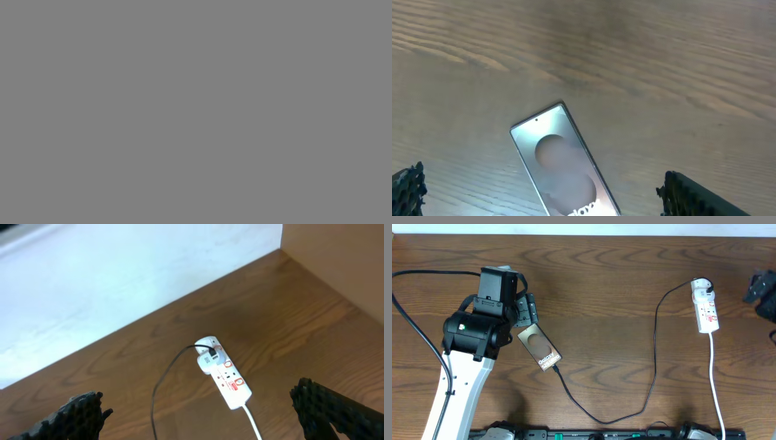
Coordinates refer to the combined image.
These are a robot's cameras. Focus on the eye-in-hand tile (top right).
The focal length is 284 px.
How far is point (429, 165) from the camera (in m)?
0.361
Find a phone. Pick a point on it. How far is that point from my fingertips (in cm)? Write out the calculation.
Where the fingertips would meet: pixel (545, 187), depth ≈ 9.5 cm
Phone: pixel (564, 174), depth ≈ 35.4 cm
Forward = object depth − fingertip depth = 35.4 − 9.5 = 25.9 cm
Right of the fingertips ≈ 2.1 cm
Down from the fingertips ≈ 7.5 cm
Straight-line distance = √(forward² + right² + down²) = √(25.9² + 2.1² + 7.5²) = 27.0 cm
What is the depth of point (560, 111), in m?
0.363
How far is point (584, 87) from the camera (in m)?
0.381
